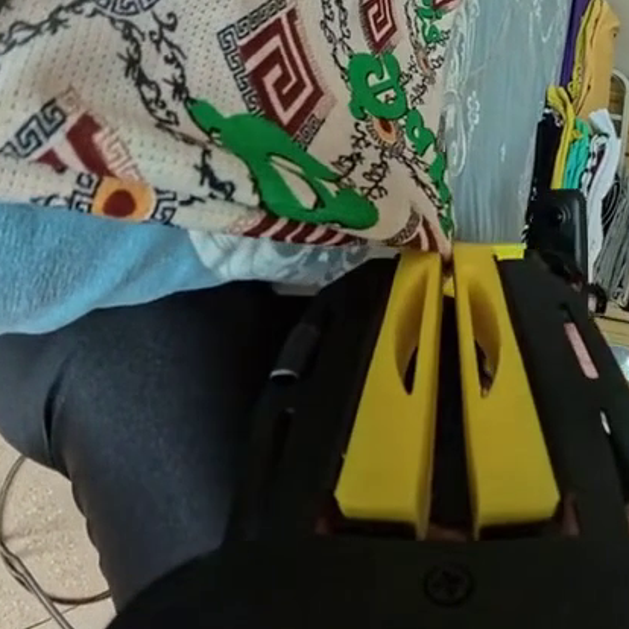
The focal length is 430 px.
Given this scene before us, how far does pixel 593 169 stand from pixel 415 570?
3.521ft

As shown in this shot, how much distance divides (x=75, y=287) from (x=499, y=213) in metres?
0.637

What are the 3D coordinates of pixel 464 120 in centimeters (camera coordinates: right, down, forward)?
(15.5, -21.1, 41.0)

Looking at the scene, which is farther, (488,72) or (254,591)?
(488,72)

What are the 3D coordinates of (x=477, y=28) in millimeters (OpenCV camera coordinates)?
(166, -323, 383)

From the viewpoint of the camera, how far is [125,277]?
0.164m

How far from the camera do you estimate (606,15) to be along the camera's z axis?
968mm

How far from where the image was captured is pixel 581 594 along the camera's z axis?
0.042 m

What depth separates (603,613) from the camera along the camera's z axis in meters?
0.039

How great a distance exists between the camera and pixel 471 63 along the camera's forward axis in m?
0.392

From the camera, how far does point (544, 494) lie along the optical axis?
0.194ft

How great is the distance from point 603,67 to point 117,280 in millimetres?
1714

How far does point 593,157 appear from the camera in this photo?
2.691 feet

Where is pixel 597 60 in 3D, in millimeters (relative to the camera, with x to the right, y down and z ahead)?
(919, -875, 1048)

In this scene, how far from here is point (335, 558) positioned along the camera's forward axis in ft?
0.185

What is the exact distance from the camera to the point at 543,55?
73.4 centimetres

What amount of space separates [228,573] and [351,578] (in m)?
0.019

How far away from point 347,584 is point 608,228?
1.446 m

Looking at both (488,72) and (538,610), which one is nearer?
(538,610)
